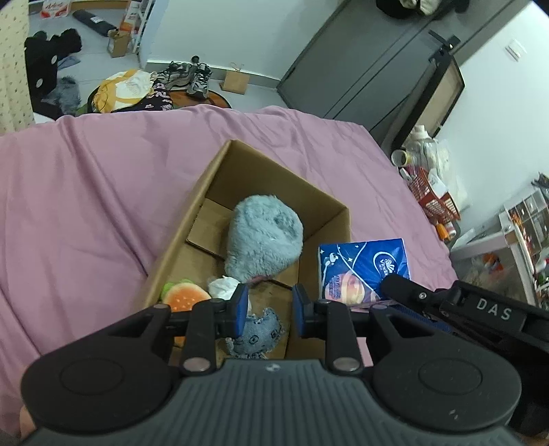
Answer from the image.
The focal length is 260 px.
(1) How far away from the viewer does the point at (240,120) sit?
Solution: 0.383 m
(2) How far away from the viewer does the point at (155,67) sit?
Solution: 0.964 m
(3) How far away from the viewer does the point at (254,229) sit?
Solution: 0.227 m
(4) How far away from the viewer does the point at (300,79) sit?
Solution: 1.399 m
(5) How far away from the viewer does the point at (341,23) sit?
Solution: 1.067 m
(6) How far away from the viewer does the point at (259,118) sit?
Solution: 0.438 m
